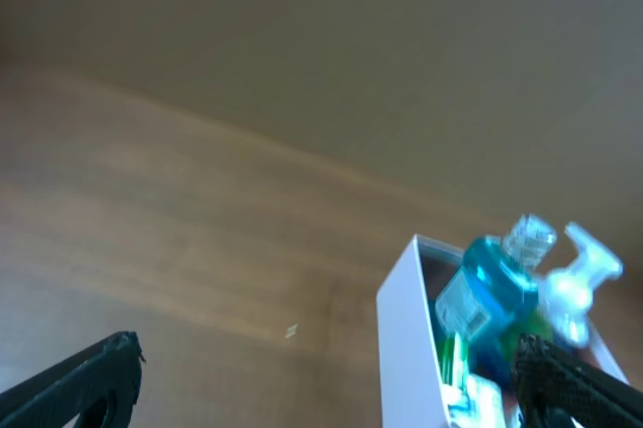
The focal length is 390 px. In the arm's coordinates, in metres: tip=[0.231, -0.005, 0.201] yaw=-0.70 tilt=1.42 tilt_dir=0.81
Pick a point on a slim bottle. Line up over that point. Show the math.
Slim bottle: at (487, 299)
Spot straight below the gripper: below the image
Gap right in the image ≈ 0.189 m
Gap up in the image ≈ 0.174 m
Image right, in the arm's axes = (cos(yaw), sin(yaw)) = (cos(-0.70), sin(-0.70)) = (0.765, -0.644)
Image up, in the arm's axes = (-sin(yaw), cos(yaw)) = (0.644, 0.765)
Move = gap right × image right + gap up × image up = 0.189 × (0.765, -0.644) + 0.174 × (0.644, 0.765) = (0.257, 0.011) m
Target = tip + move = (0.231, -0.005) + (0.257, 0.011) = (0.488, 0.006) m
Length of the move = √(0.257² + 0.011²) = 0.257 m
Already lined up (within 0.02 m)? 0.257 ≥ 0.02, so no
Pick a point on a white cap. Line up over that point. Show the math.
White cap: at (569, 284)
Spot straight below the gripper: below the image
Gap right in the image ≈ 0.266 m
Gap up in the image ≈ 0.192 m
Image right, in the arm's axes = (cos(yaw), sin(yaw)) = (cos(-0.70), sin(-0.70)) = (0.765, -0.644)
Image up, in the arm's axes = (-sin(yaw), cos(yaw)) = (0.644, 0.765)
Move = gap right × image right + gap up × image up = 0.266 × (0.765, -0.644) + 0.192 × (0.644, 0.765) = (0.327, -0.024) m
Target = tip + move = (0.231, -0.005) + (0.327, -0.024) = (0.558, -0.029) m
Length of the move = √(0.327² + (-0.024)²) = 0.328 m
Already lined up (within 0.02 m)? 0.328 ≥ 0.02, so no
